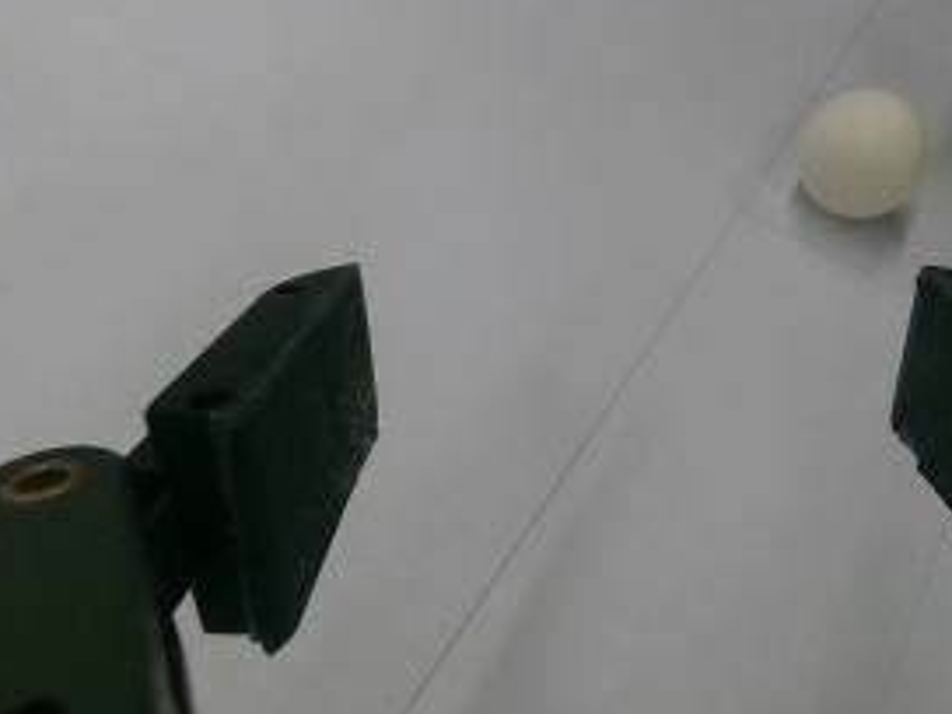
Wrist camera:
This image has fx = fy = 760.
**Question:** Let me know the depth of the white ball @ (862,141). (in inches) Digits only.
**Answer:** 8.9

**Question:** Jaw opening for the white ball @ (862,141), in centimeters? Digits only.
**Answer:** 3.7

